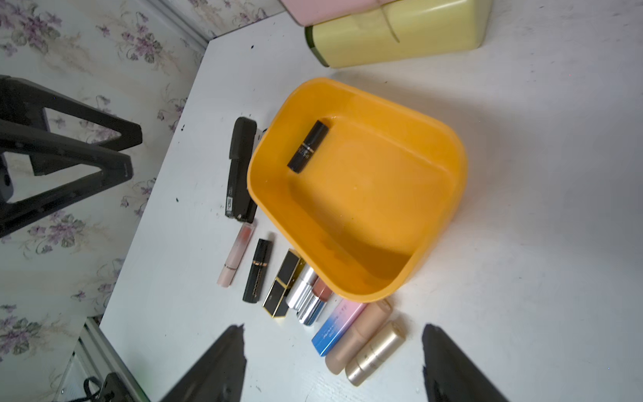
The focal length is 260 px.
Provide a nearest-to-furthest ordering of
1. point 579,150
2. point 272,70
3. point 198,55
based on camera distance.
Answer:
point 579,150, point 272,70, point 198,55

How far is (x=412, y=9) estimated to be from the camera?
0.832 ft

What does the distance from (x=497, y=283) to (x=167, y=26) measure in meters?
0.874

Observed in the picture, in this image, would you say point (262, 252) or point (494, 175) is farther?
point (262, 252)

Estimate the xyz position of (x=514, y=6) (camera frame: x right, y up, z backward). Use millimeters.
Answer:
(211, 198, -271)

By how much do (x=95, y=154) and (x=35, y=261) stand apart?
623 millimetres

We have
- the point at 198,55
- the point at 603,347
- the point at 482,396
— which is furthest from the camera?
the point at 198,55

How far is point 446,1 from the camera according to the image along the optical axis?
0.775 feet

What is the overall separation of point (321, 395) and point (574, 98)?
0.361m

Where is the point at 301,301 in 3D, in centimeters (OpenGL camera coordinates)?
(-2.3, -10.8, -30.5)

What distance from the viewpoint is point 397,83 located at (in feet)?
1.072

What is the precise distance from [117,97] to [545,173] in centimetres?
82.0

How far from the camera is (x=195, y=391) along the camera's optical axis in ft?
0.227

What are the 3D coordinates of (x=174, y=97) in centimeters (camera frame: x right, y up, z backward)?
(-40.5, 26.6, -71.8)

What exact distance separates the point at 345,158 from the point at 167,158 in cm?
50.9

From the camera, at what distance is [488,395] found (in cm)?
6.5

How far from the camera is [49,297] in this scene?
58.5 cm

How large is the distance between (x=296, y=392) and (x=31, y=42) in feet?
2.487

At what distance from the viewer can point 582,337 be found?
7.25 inches

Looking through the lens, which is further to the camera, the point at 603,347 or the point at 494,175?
the point at 494,175

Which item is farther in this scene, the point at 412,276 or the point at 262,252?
the point at 262,252

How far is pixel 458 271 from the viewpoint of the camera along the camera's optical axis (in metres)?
0.238

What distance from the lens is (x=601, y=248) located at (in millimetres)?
190
